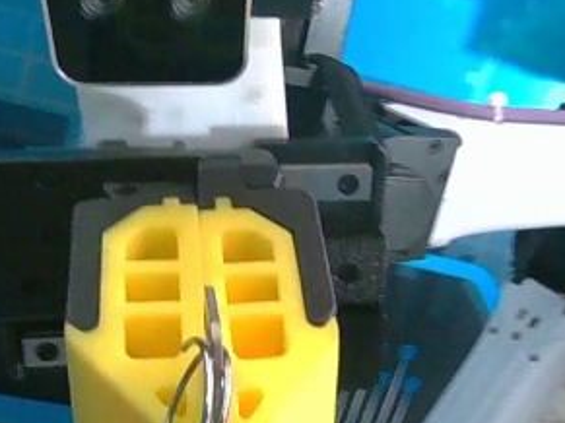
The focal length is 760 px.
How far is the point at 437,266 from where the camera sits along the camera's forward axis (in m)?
0.804

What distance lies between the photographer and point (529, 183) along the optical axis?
1.206 feet

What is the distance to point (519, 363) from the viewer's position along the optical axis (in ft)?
1.588

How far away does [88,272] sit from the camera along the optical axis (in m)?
0.146

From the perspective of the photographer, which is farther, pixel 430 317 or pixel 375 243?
pixel 430 317

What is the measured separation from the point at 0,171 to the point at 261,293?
2.72 inches

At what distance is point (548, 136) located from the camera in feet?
1.241

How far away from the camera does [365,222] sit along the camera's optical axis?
0.203 meters

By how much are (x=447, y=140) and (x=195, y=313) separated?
0.192 meters

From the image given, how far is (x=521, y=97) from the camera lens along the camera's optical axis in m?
0.750

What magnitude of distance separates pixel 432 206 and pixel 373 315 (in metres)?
0.110

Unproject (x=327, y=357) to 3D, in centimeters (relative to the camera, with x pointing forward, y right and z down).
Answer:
(13.7, 0.8, 2.7)

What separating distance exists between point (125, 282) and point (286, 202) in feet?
0.131

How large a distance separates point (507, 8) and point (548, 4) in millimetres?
41

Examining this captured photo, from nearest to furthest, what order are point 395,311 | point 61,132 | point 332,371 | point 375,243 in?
point 332,371 < point 375,243 < point 61,132 < point 395,311

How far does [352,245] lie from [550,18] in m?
0.608

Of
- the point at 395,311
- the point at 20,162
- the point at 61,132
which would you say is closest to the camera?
the point at 20,162

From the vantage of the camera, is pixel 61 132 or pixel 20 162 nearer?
pixel 20 162

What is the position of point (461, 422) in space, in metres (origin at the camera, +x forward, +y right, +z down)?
(0.496, 0.119, 0.140)

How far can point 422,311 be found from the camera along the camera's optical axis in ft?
2.693

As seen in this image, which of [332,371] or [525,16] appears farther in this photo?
[525,16]

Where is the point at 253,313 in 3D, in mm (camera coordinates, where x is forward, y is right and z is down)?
(142, -5, 19)

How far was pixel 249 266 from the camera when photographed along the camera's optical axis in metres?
0.151
